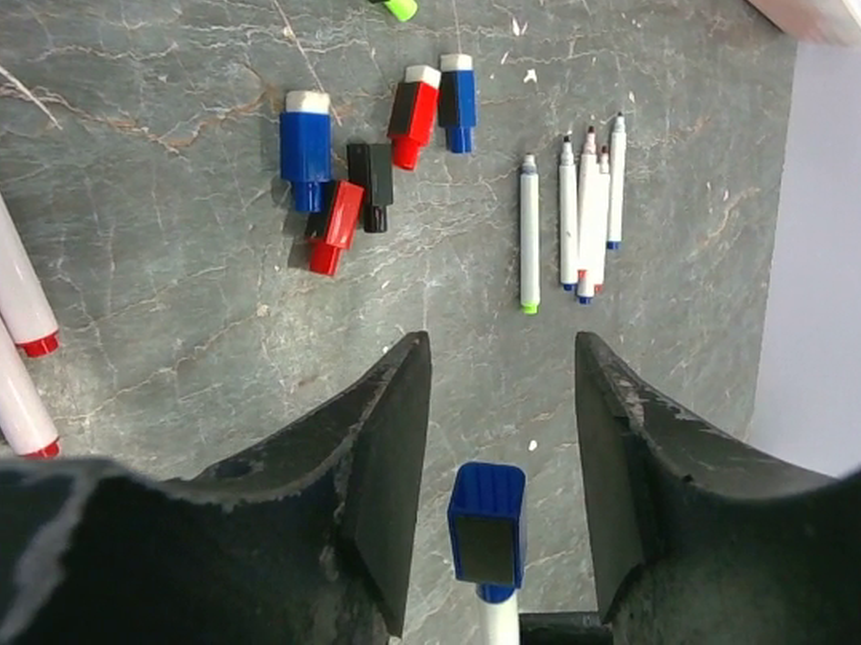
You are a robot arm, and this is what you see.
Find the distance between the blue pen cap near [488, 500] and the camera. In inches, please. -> About 4.4 inches
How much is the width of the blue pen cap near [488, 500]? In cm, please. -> About 1.3 centimetres
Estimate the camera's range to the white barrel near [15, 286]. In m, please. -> About 0.149 metres
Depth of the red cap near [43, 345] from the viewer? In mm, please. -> About 155 millimetres
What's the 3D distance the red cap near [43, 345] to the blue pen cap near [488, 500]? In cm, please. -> About 12.3 centimetres
